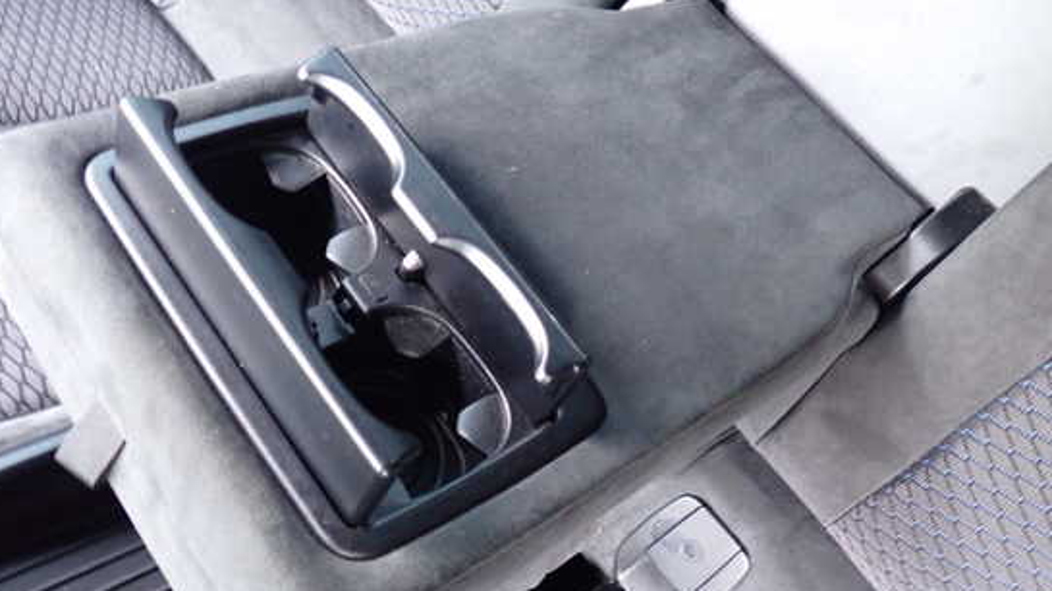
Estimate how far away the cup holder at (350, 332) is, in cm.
41.1
